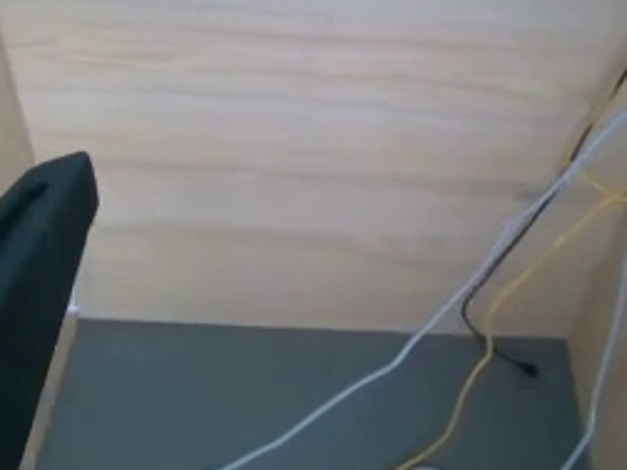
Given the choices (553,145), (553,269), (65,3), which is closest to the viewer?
(65,3)

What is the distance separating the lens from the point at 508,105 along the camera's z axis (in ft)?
3.130

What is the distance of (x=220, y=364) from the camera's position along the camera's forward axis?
1.221 metres

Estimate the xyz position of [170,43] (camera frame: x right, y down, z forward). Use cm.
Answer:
(-15.1, -19.9, 91.1)

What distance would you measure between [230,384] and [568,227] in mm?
511

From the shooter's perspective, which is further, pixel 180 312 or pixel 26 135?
pixel 180 312

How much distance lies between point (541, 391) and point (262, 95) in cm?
59.5

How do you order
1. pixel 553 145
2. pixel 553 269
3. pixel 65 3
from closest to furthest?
pixel 65 3
pixel 553 145
pixel 553 269

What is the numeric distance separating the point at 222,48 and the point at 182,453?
545 millimetres

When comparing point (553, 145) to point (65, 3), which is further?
point (553, 145)

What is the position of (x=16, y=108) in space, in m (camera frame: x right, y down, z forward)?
(-0.330, -0.138, 0.964)

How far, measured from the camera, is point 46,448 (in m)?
1.157

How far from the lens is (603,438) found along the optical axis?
111.5 centimetres

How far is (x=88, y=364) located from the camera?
1.214m

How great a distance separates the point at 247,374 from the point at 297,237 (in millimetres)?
224

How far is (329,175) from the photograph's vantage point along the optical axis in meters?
1.043

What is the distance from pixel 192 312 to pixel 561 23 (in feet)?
2.193

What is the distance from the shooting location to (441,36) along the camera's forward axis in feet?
2.931

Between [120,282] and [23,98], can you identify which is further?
[120,282]

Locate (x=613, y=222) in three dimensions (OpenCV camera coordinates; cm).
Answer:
(38.9, -1.1, 108.3)

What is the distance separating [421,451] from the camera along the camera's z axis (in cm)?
114.7

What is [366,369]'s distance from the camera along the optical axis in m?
1.220

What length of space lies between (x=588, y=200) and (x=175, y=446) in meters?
0.628
